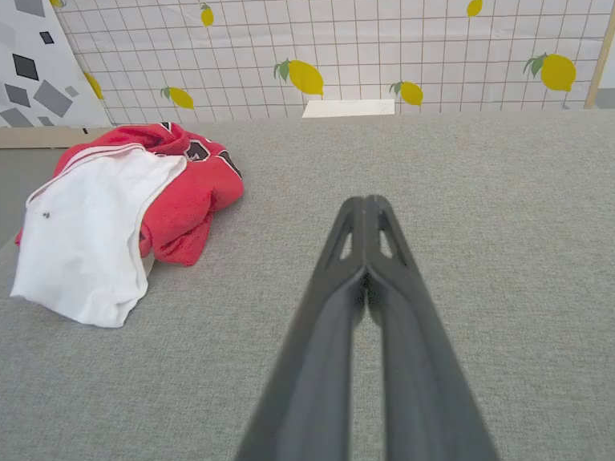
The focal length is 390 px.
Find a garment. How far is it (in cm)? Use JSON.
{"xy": [121, 218], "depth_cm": 25.4}
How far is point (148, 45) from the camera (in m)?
0.93
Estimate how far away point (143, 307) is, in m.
0.26
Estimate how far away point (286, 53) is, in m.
0.92
